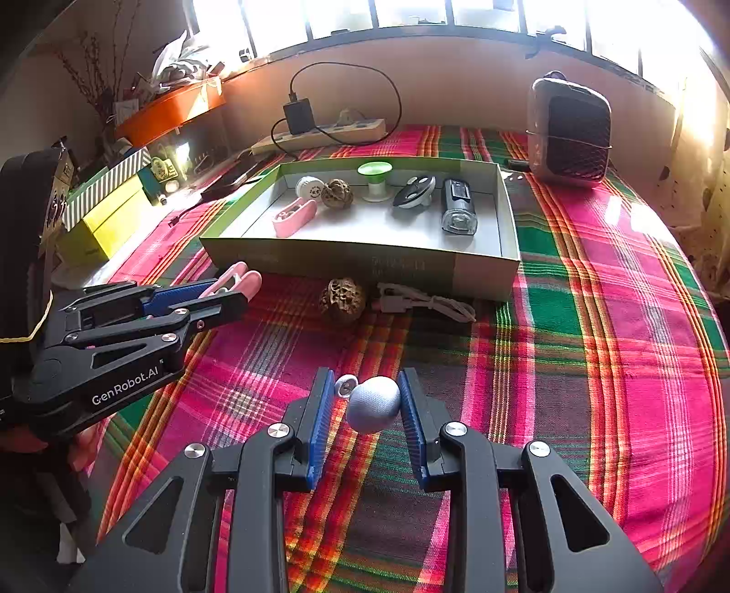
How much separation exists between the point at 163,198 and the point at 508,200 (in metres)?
0.582

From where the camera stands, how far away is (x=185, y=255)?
0.265m

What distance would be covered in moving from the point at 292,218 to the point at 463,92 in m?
0.432

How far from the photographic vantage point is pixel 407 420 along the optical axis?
9.3 centimetres

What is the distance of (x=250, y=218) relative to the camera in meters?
0.261

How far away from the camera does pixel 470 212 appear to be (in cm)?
19.2

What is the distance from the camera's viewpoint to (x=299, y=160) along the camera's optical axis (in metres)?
0.398

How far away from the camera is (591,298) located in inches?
5.88

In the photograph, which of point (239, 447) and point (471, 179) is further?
point (471, 179)

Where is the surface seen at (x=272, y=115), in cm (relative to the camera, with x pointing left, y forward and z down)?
(20.4, 50.1, -43.0)

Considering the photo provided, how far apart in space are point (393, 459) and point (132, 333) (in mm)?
131

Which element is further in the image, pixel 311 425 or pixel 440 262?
pixel 440 262

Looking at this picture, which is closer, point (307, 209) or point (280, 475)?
point (280, 475)

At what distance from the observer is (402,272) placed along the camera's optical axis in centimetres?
16.7

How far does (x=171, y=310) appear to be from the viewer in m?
0.120

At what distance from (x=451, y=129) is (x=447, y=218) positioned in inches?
14.13

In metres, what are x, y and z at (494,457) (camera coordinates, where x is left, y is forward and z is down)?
(-0.039, 0.068, 0.045)

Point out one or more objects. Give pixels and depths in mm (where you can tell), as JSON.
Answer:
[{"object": "coiled white cable", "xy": [424, 301]}, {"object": "clip", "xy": [237, 276], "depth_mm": 170}, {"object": "white knob", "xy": [374, 404], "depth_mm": 102}]
